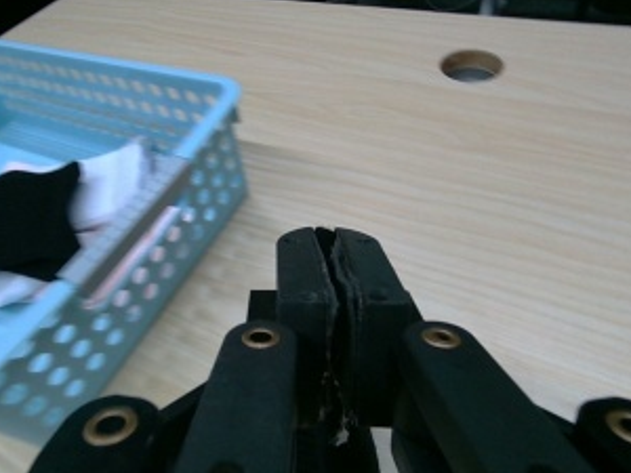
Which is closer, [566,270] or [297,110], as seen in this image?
[566,270]

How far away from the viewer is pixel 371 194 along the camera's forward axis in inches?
11.99

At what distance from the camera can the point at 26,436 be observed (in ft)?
0.630

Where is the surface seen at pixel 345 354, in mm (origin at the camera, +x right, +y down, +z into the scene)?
(5, 21, 83)

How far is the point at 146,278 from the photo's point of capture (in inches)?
9.28

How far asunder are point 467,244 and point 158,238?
0.175 meters

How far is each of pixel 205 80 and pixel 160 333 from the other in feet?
0.482

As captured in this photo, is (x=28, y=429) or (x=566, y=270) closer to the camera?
(x=28, y=429)

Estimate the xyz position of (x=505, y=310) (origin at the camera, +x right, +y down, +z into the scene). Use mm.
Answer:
(98, 38, 245)

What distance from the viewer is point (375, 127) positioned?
1.139 feet

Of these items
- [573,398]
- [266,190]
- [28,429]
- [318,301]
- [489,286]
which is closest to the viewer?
[318,301]

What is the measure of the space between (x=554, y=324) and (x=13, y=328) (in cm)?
24.5

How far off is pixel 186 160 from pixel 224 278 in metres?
0.084

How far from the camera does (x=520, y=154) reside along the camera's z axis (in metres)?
0.314

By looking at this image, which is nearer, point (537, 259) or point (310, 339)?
point (310, 339)

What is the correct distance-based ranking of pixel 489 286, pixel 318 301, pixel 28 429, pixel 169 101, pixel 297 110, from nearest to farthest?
1. pixel 318 301
2. pixel 28 429
3. pixel 489 286
4. pixel 169 101
5. pixel 297 110

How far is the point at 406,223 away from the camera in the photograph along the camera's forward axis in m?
0.286

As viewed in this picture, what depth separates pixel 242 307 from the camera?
25.9cm

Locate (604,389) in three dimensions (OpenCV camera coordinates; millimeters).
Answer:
(130, 70, 215)

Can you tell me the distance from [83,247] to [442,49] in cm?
33.1

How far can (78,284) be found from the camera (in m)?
0.177

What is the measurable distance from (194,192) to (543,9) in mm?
1732

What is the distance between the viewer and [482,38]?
1.338ft
